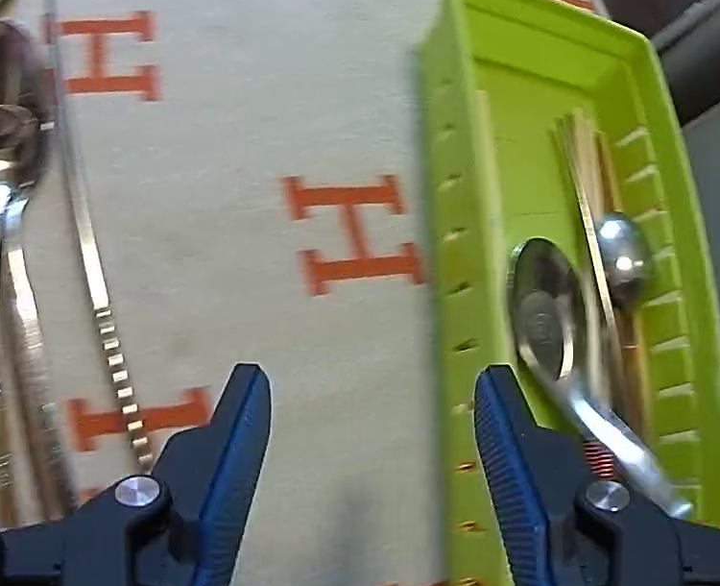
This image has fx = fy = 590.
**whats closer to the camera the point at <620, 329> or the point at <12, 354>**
The point at <12, 354>

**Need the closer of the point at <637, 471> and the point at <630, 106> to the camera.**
The point at <637, 471>

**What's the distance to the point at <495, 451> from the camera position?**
102 millimetres

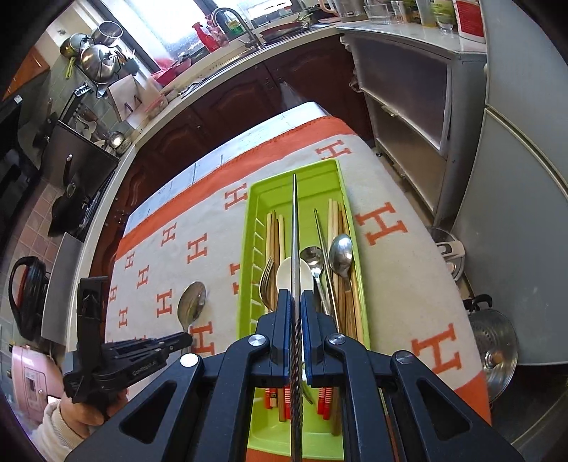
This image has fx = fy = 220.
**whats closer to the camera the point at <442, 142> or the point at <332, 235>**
The point at <332, 235>

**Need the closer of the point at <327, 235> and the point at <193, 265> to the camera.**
The point at <327, 235>

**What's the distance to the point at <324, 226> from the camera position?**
254 millimetres

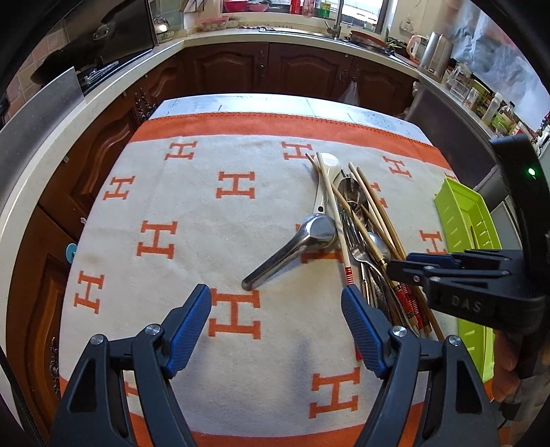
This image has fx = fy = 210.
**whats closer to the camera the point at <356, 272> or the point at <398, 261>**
The point at <398, 261>

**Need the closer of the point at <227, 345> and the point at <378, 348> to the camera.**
The point at <378, 348>

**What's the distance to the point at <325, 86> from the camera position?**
772 millimetres

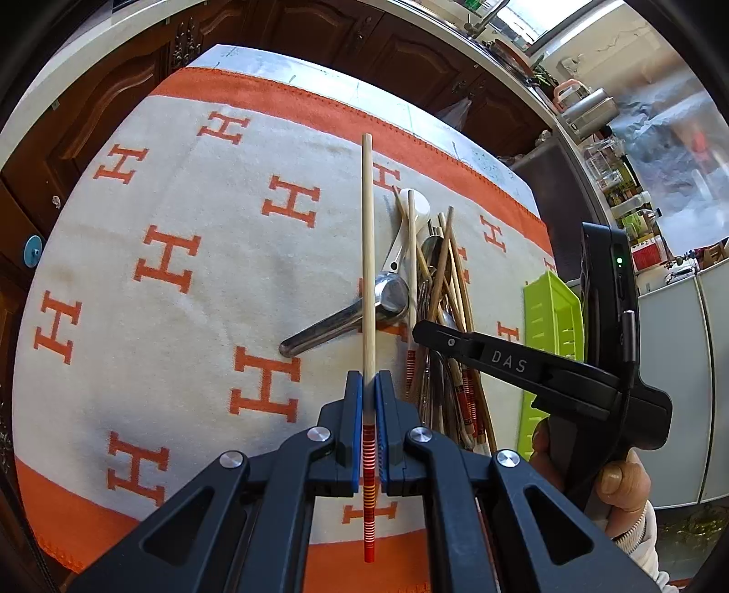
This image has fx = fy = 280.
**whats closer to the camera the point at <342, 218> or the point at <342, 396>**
The point at <342, 396>

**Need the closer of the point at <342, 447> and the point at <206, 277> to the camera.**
The point at <342, 447>

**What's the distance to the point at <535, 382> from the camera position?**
104 millimetres

